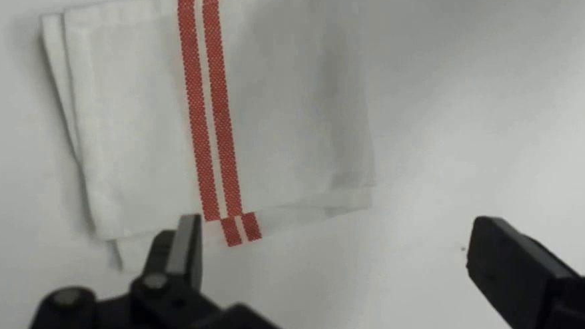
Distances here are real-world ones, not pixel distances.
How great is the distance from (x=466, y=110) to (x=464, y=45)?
0.049 metres

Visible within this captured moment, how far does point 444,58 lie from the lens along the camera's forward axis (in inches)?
14.83

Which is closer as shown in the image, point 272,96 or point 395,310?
point 272,96

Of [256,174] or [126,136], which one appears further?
[256,174]

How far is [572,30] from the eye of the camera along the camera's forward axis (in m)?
0.426

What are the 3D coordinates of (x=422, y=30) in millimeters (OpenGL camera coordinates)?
(93, 97, -369)

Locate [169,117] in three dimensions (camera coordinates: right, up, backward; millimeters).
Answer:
(-71, 27, -275)

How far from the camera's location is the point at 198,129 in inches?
11.05

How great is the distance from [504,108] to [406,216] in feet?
0.386

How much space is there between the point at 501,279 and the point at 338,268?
8.16 inches

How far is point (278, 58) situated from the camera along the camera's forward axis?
0.290 meters

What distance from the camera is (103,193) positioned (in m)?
0.267

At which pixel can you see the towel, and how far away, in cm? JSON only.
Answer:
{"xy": [268, 104], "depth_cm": 29.2}

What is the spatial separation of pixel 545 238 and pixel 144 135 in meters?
0.335

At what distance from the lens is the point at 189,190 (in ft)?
0.922

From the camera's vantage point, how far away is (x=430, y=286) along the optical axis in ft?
1.247

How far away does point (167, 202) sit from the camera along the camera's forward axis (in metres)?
0.277

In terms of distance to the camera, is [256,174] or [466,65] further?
[466,65]
